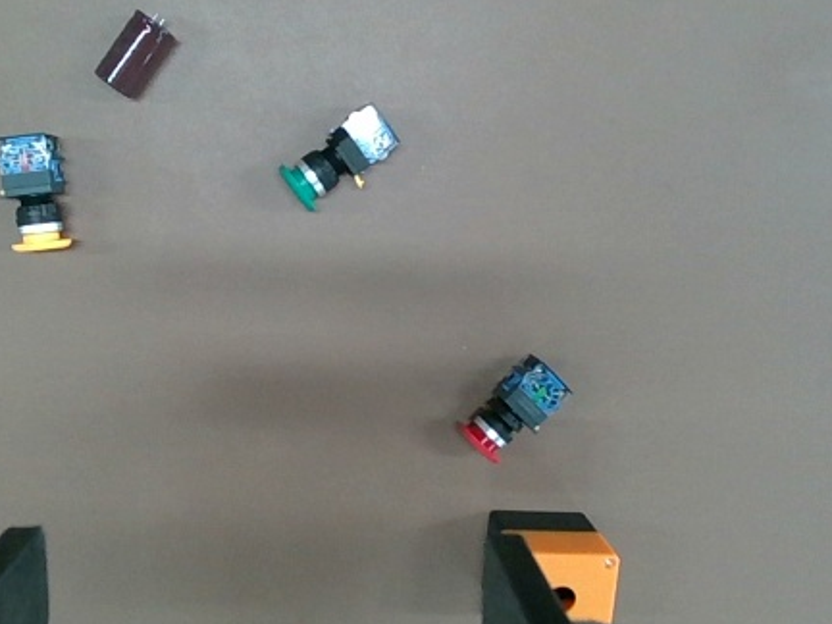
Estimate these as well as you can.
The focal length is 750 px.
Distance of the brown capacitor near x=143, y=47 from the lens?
486 millimeters

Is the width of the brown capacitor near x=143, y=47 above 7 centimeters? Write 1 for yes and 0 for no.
0

